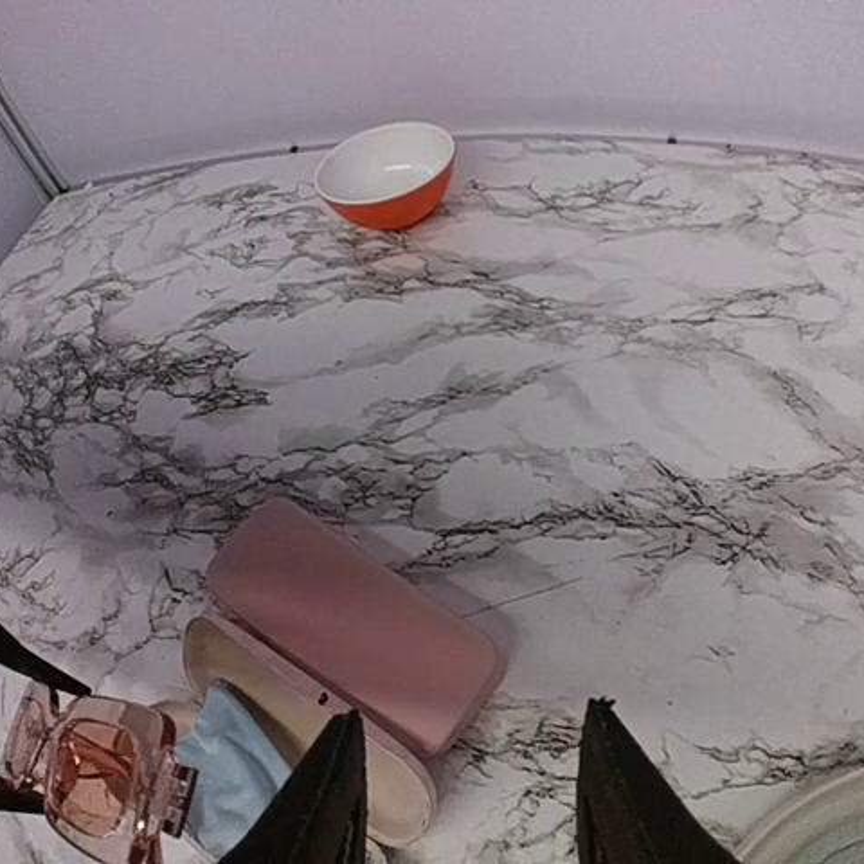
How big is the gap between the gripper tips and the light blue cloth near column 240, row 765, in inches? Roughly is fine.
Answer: Approx. 9 in.
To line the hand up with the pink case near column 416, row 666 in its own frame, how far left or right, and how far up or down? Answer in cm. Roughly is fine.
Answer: 2 cm to the left and 13 cm down.
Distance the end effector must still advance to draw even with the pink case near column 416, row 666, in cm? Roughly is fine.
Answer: Approx. 14 cm.
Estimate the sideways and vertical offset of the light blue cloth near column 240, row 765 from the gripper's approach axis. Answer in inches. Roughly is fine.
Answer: 4 in to the left and 7 in down.
